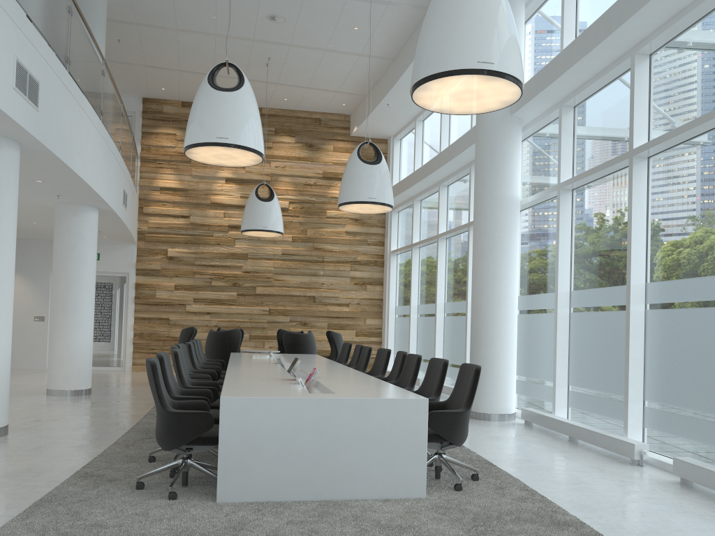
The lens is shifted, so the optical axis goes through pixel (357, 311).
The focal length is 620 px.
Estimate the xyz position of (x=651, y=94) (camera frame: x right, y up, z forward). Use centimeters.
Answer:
(307, 227, 648)

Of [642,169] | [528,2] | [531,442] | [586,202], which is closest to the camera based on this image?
[642,169]

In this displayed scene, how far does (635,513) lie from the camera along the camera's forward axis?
436cm

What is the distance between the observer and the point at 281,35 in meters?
11.7

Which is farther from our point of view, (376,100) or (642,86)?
(376,100)

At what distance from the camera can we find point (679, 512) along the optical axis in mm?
4409

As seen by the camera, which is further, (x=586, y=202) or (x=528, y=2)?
(x=528, y=2)

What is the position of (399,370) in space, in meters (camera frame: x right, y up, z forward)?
(0.49, -0.70, 7.25)

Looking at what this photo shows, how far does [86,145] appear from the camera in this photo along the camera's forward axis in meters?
8.36

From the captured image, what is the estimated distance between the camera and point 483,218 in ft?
28.8

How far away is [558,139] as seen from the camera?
26.6 feet

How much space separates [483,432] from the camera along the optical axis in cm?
763

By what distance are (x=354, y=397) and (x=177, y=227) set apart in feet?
39.0

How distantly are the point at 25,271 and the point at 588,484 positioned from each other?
45.6 feet

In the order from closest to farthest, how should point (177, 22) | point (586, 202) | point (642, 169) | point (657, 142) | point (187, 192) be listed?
point (657, 142) < point (642, 169) < point (586, 202) < point (177, 22) < point (187, 192)

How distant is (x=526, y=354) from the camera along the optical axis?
919cm

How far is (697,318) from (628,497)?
1.91m

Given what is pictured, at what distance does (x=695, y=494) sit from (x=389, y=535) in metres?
2.79

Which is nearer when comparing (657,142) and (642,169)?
(657,142)

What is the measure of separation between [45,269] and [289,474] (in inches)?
500

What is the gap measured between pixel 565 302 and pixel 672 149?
8.05ft

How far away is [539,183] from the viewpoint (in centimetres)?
899

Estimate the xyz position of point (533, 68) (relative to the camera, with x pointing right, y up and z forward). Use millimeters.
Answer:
(2646, 3646, 9294)
